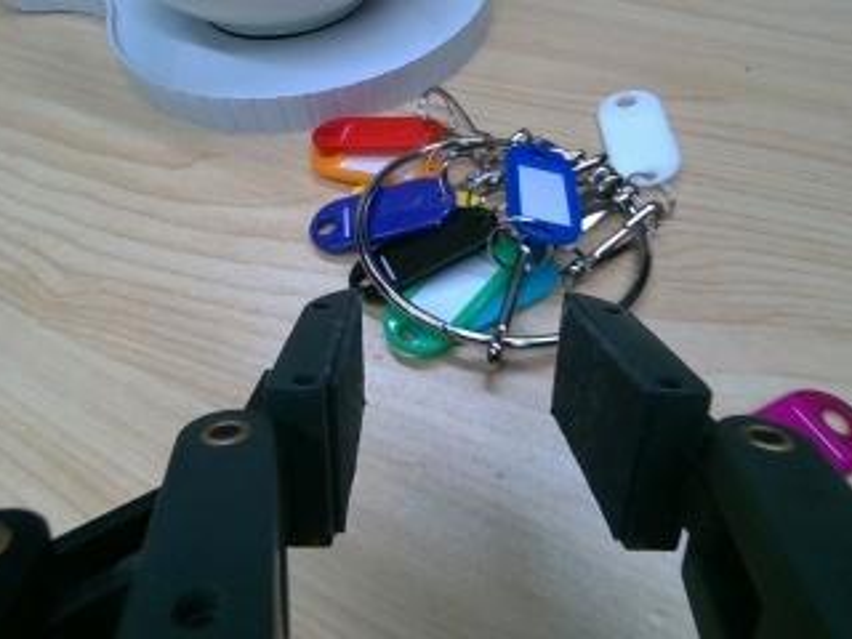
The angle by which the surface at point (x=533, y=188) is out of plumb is 73°.
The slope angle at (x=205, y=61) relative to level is 2°.
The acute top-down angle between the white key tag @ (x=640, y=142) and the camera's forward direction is 2°.
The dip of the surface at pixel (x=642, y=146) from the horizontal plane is 8°.
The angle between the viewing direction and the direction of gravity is 34°.
